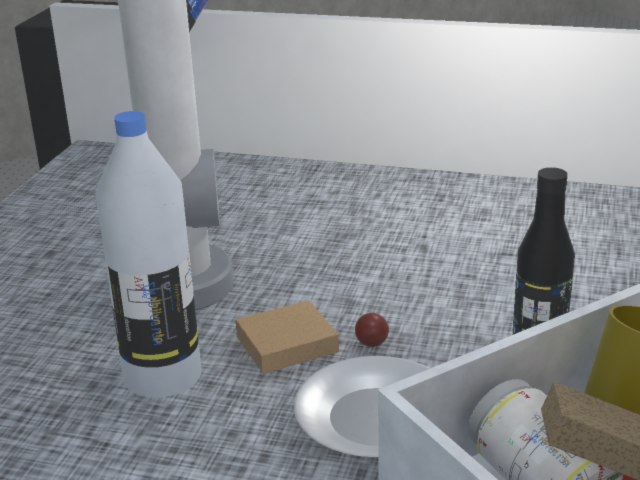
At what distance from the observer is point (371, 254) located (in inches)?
55.00

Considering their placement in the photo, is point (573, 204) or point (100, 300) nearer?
point (100, 300)

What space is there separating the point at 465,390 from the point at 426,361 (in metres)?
0.20

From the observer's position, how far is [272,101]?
65.10 inches

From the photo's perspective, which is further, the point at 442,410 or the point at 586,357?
the point at 586,357

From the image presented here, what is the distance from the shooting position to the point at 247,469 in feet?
3.35

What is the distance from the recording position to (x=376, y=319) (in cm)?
118.4

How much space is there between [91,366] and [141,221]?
243 mm

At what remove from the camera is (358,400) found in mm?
1107

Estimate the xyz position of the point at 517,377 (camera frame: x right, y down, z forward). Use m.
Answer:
(0.193, 0.135, 1.011)

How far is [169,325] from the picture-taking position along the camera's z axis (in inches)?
43.01

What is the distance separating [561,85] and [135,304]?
75.9 centimetres

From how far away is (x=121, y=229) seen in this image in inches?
40.72

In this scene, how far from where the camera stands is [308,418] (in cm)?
106.4

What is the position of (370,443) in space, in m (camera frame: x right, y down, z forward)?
(0.051, 0.206, 1.044)

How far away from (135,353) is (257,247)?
35.5 cm

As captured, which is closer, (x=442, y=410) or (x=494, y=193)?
(x=442, y=410)
